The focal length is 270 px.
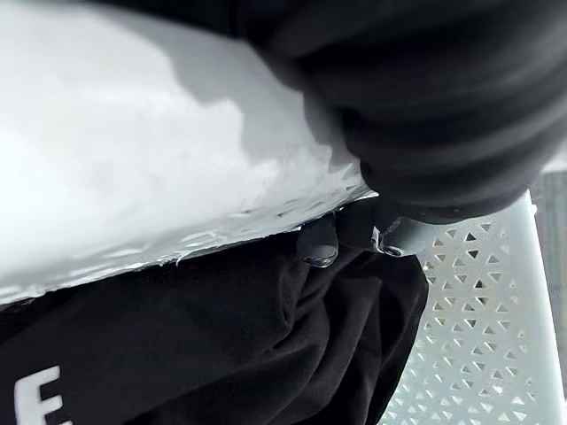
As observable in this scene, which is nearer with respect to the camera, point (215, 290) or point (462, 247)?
point (215, 290)

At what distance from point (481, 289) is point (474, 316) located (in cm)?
1.8

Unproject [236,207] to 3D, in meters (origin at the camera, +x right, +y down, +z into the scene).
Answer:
(-0.013, -0.004, 0.065)

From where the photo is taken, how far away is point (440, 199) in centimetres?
6.8

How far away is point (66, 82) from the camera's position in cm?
3.4

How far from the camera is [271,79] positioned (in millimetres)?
50

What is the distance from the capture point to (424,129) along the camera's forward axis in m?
0.05

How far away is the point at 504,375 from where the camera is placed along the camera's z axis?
0.15 meters

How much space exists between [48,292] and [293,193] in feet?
0.23

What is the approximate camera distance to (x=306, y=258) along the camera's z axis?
102mm

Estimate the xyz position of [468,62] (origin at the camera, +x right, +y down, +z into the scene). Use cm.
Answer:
(2.6, -2.3, 3.9)

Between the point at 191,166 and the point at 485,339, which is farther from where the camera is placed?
the point at 485,339

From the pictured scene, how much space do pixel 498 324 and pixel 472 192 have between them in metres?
0.13

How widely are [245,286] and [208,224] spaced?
3.7 centimetres

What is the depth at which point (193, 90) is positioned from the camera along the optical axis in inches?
1.69

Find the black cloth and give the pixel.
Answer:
(221, 345)

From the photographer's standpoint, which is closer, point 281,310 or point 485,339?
point 281,310

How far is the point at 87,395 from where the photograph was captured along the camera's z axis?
70 millimetres
